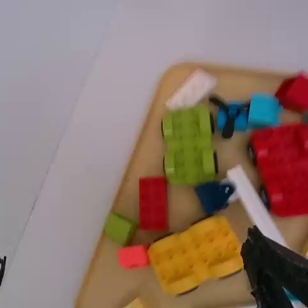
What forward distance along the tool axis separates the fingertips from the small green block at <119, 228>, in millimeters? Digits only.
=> 132
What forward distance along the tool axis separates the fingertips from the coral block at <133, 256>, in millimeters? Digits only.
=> 102
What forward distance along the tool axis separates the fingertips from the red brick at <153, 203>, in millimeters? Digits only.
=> 141
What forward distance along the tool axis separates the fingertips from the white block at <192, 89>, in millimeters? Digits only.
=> 196
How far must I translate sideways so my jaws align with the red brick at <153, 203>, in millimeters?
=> 36 right
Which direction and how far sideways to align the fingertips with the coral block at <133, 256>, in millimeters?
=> 15 right
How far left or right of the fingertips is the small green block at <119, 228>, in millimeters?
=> 2 right
